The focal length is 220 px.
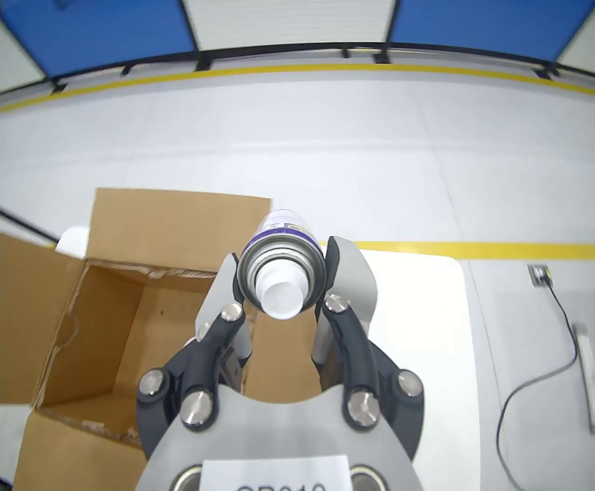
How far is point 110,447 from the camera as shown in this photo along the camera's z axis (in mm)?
246

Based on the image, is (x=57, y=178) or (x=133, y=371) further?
(x=57, y=178)

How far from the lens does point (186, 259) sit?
13.11 inches

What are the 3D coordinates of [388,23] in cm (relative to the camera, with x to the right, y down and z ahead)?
(71.6, -162.8, 150.8)

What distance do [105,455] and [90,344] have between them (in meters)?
0.196

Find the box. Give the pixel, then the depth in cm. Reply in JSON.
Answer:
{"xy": [61, 307], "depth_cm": 32.2}

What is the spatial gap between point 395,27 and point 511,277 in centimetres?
187.0

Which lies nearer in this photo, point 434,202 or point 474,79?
point 434,202

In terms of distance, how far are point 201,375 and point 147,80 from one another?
8.616 feet

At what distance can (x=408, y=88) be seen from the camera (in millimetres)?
1593

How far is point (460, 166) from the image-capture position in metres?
1.317

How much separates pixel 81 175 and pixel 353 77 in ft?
6.877

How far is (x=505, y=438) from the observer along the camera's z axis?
2.555 feet

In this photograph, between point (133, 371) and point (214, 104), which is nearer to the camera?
point (133, 371)

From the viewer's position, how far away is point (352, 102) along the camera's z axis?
1.571m

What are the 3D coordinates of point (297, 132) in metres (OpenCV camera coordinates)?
(0.037, -0.749, 1.498)

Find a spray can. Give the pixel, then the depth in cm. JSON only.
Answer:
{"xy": [278, 233], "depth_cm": 9.9}

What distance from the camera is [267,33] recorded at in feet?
5.469

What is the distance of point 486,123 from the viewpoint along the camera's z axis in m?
1.441
